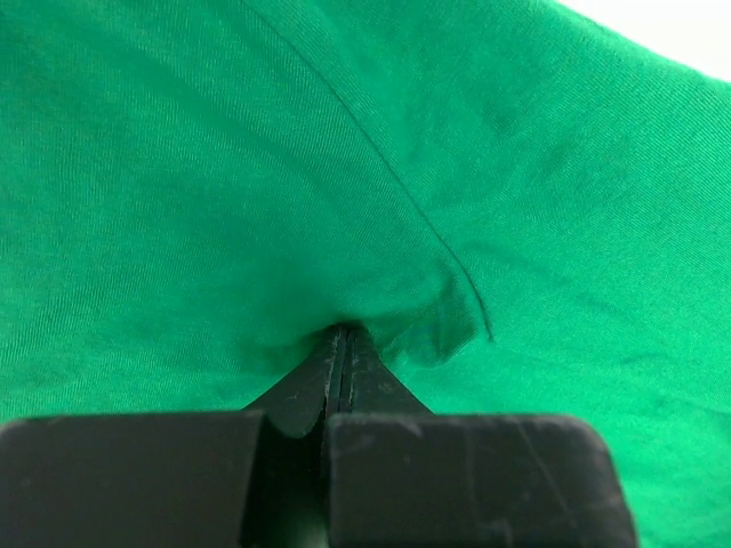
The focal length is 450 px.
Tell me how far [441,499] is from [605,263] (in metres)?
0.12

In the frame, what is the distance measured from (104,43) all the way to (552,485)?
0.10 metres

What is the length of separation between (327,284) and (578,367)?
0.10 metres

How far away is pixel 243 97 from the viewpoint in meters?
0.10

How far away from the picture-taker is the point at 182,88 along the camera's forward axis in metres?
0.09

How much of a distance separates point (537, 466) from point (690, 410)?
0.666 ft

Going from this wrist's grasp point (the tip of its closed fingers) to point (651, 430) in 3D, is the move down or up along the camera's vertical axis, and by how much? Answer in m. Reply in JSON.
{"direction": "down", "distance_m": 0.049}

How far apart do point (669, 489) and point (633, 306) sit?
136mm

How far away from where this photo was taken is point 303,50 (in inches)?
3.65

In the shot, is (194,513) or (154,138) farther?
(154,138)

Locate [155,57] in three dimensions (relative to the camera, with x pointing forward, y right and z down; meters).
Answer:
(0.089, -0.043, -0.045)

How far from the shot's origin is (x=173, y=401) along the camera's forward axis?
14.3 centimetres

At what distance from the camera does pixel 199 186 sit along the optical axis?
0.11 m

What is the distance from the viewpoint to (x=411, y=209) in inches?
4.64

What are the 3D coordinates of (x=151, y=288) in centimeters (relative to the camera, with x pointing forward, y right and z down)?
(12.0, -5.9, 0.2)

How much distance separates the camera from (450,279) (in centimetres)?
13.3

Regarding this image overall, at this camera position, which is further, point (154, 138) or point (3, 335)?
point (3, 335)

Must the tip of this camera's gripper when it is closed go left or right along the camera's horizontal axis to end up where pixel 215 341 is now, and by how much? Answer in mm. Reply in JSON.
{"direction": "left", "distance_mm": 41}

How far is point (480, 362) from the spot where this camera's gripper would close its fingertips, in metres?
0.05

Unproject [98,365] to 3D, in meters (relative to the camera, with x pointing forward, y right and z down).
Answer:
(0.130, -0.079, 0.025)

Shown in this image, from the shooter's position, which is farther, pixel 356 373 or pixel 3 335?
pixel 3 335

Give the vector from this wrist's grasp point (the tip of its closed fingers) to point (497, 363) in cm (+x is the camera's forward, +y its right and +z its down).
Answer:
(0.7, 5.1, 1.3)

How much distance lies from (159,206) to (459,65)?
0.255 feet

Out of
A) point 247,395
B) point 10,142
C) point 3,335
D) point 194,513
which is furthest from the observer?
point 247,395

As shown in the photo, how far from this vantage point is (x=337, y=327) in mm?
133

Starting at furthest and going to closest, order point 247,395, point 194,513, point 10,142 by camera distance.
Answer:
1. point 247,395
2. point 10,142
3. point 194,513

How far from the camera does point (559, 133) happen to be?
0.11m
